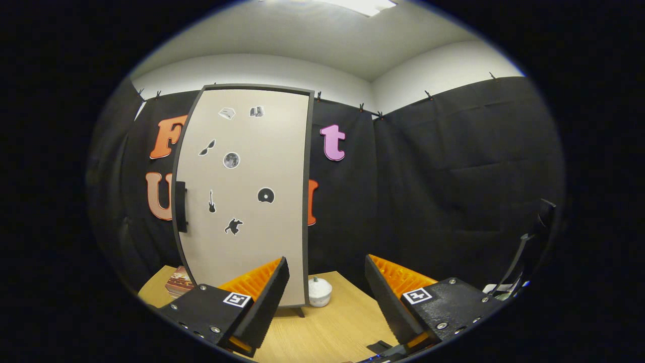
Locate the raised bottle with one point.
Can't see any raised bottle
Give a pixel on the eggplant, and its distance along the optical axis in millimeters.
Can't see any eggplant
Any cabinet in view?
Yes
